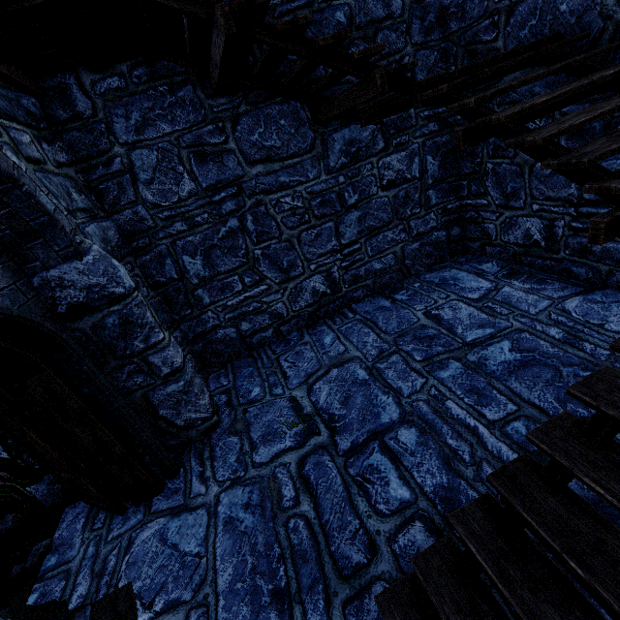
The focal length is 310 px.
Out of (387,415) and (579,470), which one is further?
(387,415)

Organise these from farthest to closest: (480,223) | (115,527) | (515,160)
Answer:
1. (480,223)
2. (515,160)
3. (115,527)

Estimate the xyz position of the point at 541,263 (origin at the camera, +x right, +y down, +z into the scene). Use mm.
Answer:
(3875, -772, 5199)

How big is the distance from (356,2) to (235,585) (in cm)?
723

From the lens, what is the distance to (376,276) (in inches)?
247

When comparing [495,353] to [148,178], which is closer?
[495,353]

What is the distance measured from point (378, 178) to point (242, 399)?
4447 mm

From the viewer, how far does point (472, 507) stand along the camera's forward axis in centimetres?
210

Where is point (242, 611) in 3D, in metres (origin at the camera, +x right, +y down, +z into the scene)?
(-0.56, 2.51, 2.58)

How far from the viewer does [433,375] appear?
408 cm

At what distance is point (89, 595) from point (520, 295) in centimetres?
656

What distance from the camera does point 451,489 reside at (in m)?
2.85

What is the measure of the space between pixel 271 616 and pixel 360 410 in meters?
2.12

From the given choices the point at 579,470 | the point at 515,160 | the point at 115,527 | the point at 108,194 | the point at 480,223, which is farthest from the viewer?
the point at 480,223

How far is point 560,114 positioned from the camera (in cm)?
402

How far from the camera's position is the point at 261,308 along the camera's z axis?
18.8 feet

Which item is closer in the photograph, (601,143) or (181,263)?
(601,143)

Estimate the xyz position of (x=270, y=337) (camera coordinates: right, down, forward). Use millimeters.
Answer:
(-762, 536, 6023)

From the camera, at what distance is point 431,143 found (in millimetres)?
5617

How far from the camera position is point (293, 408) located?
173 inches

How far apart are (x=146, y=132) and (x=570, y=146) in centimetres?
567

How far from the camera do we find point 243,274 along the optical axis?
5406 millimetres

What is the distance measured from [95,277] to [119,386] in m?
1.37
